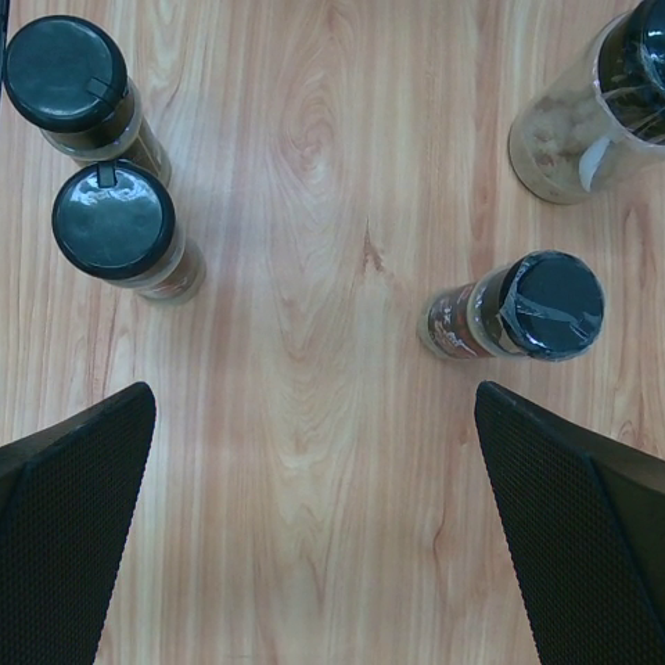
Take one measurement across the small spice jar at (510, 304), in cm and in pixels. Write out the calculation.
Real size ≈ 3.6 cm
Edge pixels: (510, 356), (511, 264)
Size in pixels = √((511 − 510)² + (356 − 264)²) = 92 px
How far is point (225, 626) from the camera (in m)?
0.277
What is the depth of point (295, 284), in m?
0.290
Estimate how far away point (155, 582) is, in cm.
27.5
